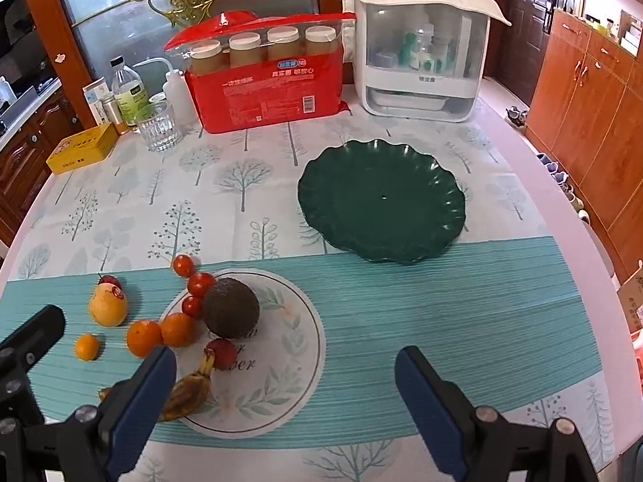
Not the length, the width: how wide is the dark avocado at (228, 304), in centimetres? 6.4
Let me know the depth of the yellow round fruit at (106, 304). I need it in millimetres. 333
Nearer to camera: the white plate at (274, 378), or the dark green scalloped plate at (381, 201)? white plate
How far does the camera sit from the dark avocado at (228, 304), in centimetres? 31.4
